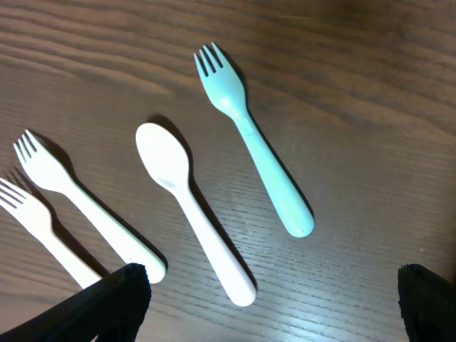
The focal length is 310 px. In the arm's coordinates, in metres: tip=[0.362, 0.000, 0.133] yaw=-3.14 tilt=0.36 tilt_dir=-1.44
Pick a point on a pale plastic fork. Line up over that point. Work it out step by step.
Pale plastic fork: pixel (224, 89)
Spot straight below the gripper: (276, 199)
Gap right in the image ≈ -0.038 m
Gap up in the image ≈ 0.080 m
Image right, in the arm's axes = (cos(yaw), sin(yaw)) = (cos(-3.14), sin(-3.14)) = (-1.000, -0.002)
Image up, in the arm's axes = (-sin(yaw), cos(yaw)) = (0.002, -1.000)
Move = gap right · image right + gap up · image up = -0.038 · (-1.000, -0.002) + 0.080 · (0.002, -1.000) = (0.038, -0.080) m
Target = tip + move = (0.362, 0.000) + (0.038, -0.080) = (0.400, -0.080) m
Length of the move = √(0.038² + (-0.080)²) = 0.089 m
Lined up already (within 0.02 m)? 0.089 ≥ 0.02, so no
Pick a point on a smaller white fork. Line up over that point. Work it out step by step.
Smaller white fork: pixel (20, 203)
Spot straight below the gripper: (276, 199)
Gap right in the image ≈ -0.207 m
Gap up in the image ≈ -0.010 m
Image right, in the arm's axes = (cos(yaw), sin(yaw)) = (cos(-3.14), sin(-3.14)) = (-1.000, -0.002)
Image up, in the arm's axes = (-sin(yaw), cos(yaw)) = (0.002, -1.000)
Move = gap right · image right + gap up · image up = -0.207 · (-1.000, -0.002) + (-0.010) · (0.002, -1.000) = (0.207, 0.010) m
Target = tip + move = (0.362, 0.000) + (0.207, 0.010) = (0.569, 0.010) m
Length of the move = √(0.207² + 0.010²) = 0.207 m
Lined up already (within 0.02 m)? 0.207 ≥ 0.02, so no
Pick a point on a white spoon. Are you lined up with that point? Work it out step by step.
White spoon: pixel (161, 150)
Spot straight below the gripper: (276, 199)
Gap right in the image ≈ -0.086 m
Gap up in the image ≈ 0.035 m
Image right, in the arm's axes = (cos(yaw), sin(yaw)) = (cos(-3.14), sin(-3.14)) = (-1.000, -0.002)
Image up, in the arm's axes = (-sin(yaw), cos(yaw)) = (0.002, -1.000)
Move = gap right · image right + gap up · image up = -0.086 · (-1.000, -0.002) + 0.035 · (0.002, -1.000) = (0.086, -0.035) m
Target = tip + move = (0.362, 0.000) + (0.086, -0.035) = (0.448, -0.035) m
Length of the move = √(0.086² + (-0.035)²) = 0.093 m
Lined up (within 0.02 m)? 0.093 ≥ 0.02, so no
